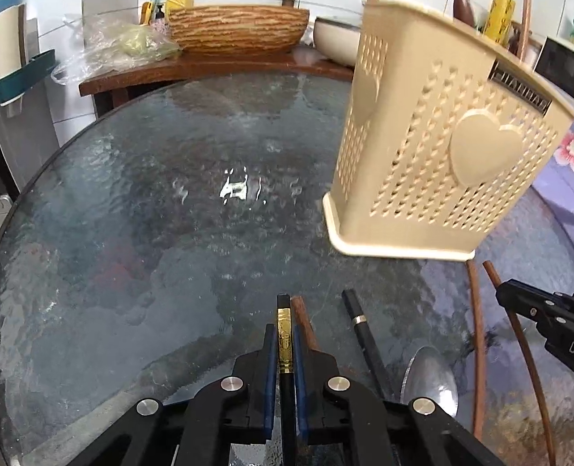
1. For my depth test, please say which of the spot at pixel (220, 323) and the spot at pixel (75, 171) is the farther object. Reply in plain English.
Looks like the spot at pixel (75, 171).
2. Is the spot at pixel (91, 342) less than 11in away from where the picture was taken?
Yes.
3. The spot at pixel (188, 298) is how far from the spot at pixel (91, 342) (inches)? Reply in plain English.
roughly 2.7in
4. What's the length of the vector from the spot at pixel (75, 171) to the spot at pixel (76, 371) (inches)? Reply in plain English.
approx 8.4in
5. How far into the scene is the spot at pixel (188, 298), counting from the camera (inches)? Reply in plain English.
Estimated at 5.9in.
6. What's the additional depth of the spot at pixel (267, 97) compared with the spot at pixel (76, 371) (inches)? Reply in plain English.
The spot at pixel (267, 97) sits 10.9in further back.
